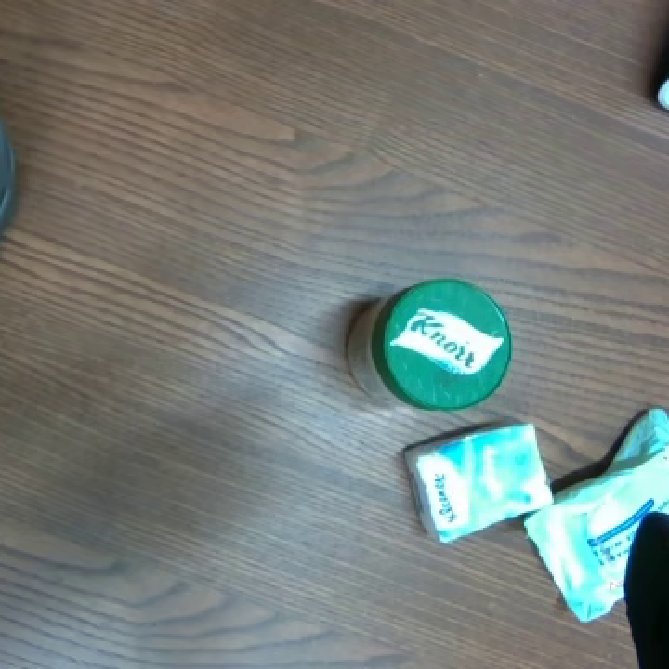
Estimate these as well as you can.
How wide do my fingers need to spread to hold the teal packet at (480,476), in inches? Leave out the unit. 2.1
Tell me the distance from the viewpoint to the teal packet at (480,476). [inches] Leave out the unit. 13.8
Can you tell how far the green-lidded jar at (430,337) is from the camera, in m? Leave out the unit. 0.294
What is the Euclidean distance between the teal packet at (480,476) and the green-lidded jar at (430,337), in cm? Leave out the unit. 10.8
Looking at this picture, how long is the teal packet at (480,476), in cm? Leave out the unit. 7.7
